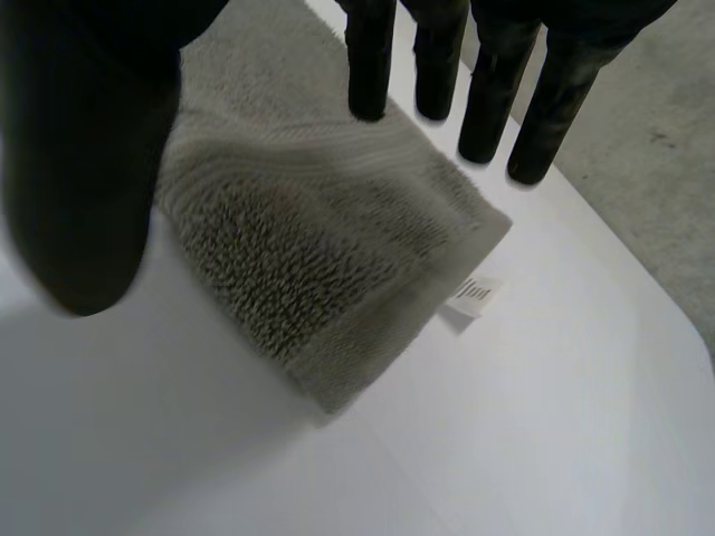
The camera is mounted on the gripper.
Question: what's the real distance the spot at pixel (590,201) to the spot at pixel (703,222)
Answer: 12.5 centimeters

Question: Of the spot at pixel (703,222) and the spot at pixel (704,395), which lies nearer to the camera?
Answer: the spot at pixel (704,395)

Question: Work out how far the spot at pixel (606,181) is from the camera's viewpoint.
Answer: 56.7 centimeters

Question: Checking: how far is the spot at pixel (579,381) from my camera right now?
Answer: 26.3 centimeters

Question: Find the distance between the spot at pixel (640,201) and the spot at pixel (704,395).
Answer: 25.0 centimeters

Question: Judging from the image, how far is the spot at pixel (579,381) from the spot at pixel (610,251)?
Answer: 30.3 centimeters

